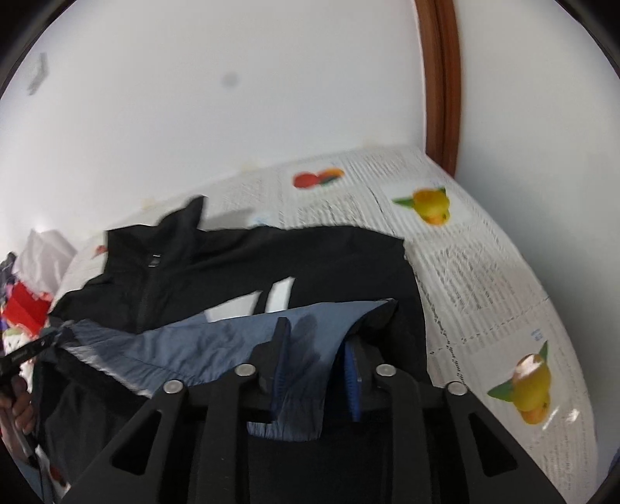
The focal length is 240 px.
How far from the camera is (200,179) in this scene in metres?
0.417

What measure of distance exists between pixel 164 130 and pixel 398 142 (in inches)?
17.40

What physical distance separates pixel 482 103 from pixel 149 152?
1.947 ft

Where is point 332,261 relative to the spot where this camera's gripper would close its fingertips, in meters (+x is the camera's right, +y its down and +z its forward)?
(0.015, -0.037, 0.094)

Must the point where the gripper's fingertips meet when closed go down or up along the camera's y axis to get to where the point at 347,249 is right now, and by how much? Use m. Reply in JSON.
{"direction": "up", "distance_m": 0.049}

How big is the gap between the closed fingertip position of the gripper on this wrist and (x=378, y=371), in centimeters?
5.8

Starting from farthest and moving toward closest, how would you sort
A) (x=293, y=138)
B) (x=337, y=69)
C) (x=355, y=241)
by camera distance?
(x=293, y=138), (x=337, y=69), (x=355, y=241)

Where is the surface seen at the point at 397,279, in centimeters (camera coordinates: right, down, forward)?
(6.9, 1.5, 19.3)

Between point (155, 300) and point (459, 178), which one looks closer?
point (155, 300)

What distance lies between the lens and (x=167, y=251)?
29.8cm

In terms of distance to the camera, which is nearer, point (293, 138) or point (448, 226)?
point (448, 226)

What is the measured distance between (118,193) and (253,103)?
0.360 metres

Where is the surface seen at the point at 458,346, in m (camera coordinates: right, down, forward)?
(0.119, 0.071, 0.165)

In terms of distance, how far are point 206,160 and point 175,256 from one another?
0.210 meters

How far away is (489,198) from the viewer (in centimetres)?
33.0

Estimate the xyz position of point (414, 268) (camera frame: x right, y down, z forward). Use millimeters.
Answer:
(99, 7, 226)

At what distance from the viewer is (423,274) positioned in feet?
0.720

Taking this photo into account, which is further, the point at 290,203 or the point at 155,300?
the point at 290,203

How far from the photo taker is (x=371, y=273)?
20.3 centimetres

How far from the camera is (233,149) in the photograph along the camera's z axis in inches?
15.15

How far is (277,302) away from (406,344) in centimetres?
11.5

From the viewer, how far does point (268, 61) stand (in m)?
0.275

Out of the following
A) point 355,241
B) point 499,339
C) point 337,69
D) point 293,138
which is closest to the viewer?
point 499,339

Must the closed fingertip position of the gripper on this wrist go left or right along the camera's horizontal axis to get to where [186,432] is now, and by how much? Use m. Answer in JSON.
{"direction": "left", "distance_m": 0.040}

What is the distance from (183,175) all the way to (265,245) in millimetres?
296

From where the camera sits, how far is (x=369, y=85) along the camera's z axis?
0.322 meters

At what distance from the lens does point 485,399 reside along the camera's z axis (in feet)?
0.424
